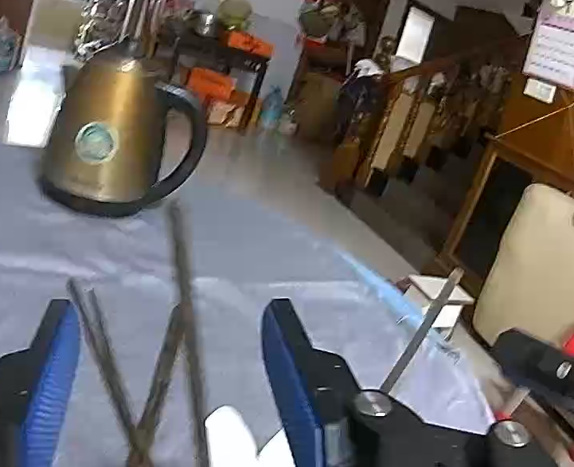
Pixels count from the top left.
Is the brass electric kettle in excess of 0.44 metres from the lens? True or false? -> true
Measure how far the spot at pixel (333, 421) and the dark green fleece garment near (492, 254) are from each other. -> The camera can't see the dark green fleece garment from here.
